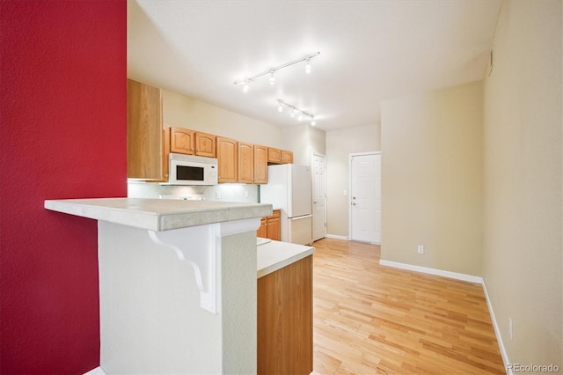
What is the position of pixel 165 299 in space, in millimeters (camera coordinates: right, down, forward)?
(-408, 396, 823)

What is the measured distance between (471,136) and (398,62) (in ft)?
4.85

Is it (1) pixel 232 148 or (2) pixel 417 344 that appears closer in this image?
(2) pixel 417 344

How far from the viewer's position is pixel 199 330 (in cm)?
69

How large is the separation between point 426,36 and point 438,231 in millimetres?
2518

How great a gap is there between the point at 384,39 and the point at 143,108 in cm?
216

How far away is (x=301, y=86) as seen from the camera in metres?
3.23

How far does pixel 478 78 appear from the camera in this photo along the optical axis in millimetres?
2988

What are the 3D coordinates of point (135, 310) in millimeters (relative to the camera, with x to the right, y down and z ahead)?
(-611, 512, 973)

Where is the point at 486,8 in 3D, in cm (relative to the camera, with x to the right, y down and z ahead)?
(161, -140, 183)

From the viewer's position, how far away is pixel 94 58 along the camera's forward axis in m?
1.12

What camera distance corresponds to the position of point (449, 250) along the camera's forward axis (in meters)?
3.24

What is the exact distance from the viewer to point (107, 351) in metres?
1.10

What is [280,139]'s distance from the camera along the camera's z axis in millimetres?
5609

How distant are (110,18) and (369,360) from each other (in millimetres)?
2691

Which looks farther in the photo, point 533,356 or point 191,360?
point 533,356

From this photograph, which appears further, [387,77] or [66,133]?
[387,77]

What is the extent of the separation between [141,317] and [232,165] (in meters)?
3.11

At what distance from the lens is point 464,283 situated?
3.05m

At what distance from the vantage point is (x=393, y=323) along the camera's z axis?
7.17 ft

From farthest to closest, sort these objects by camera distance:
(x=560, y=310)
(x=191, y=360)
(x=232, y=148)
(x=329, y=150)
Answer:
(x=329, y=150), (x=232, y=148), (x=560, y=310), (x=191, y=360)

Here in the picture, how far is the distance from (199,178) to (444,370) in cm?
320

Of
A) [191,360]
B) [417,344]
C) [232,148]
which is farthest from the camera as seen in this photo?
[232,148]
